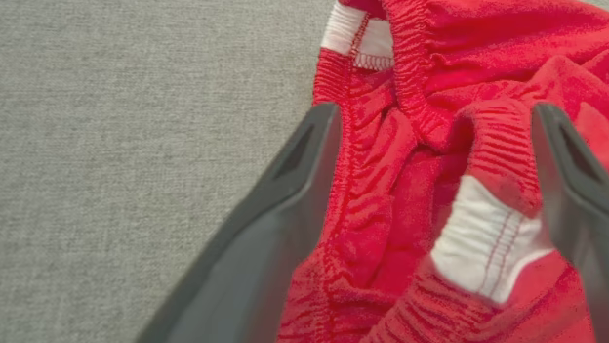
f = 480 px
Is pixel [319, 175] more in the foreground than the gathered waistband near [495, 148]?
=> Yes.
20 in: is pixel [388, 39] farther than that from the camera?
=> No.
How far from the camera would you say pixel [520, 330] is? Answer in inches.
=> 5.1 in.
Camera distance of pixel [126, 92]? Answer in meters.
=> 0.198 m.
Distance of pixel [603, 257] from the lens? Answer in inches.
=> 2.7 in.
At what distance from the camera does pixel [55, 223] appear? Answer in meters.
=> 0.166 m.
